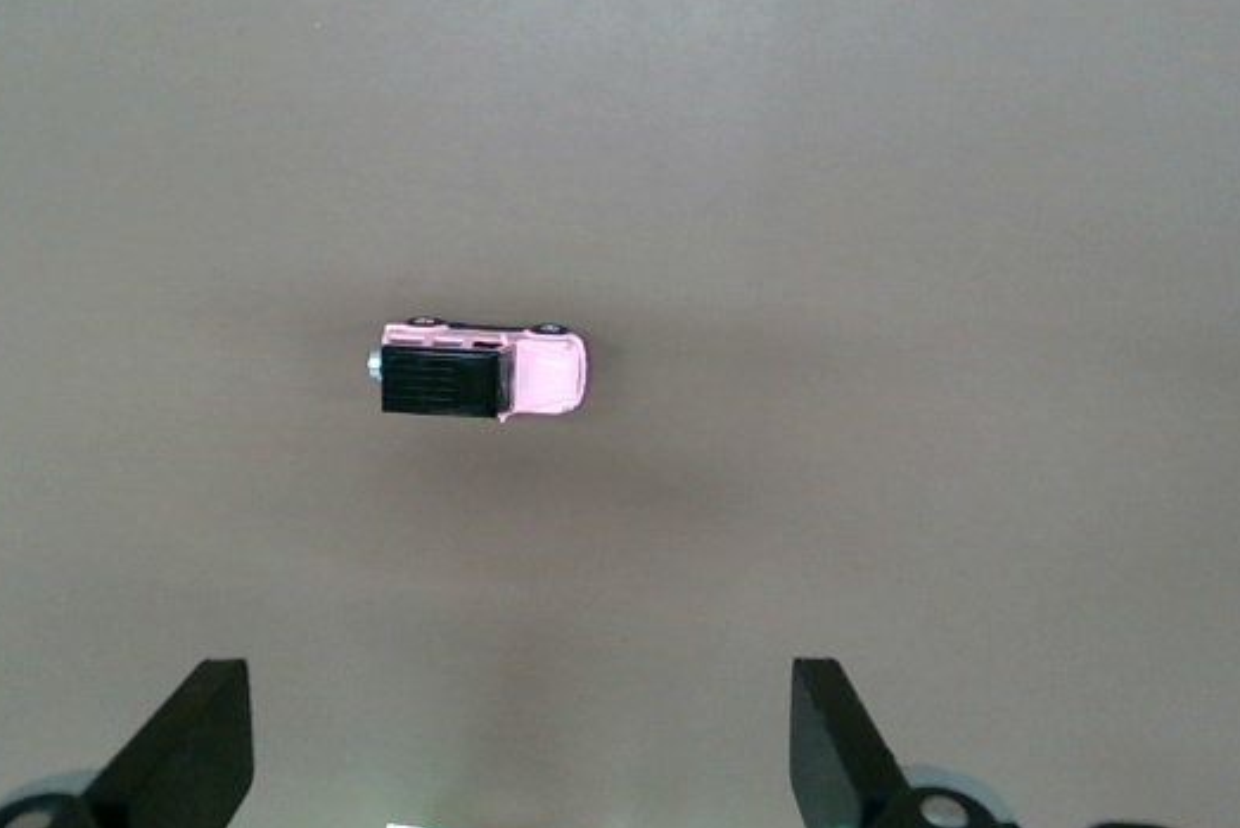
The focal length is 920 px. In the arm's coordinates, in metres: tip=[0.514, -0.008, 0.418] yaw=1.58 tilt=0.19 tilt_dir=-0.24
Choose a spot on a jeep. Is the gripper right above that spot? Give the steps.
Jeep: at (487, 373)
Spot straight below the gripper: (595, 249)
Offset right in the picture ≈ -0.063 m
Offset up in the picture ≈ -0.064 m
Picture right, in the arm's axes = (cos(yaw), sin(yaw)) = (cos(1.58), sin(1.58)) = (-0.009, 1.000)
Picture up, in the arm's axes = (-sin(yaw), cos(yaw)) = (-1.000, -0.009)
Move = offset right × picture right + offset up × picture up = -0.063 × (-0.009, 1.000) + (-0.064) × (-1.000, -0.009) = (0.065, -0.062) m
Target = tip + move = (0.514, -0.008) + (0.065, -0.062) = (0.579, -0.070) m
Distance to move = √(0.065² + (-0.062)²) = 0.090 m
Lined up (within 0.02 m)? 0.090 ≥ 0.02, so no
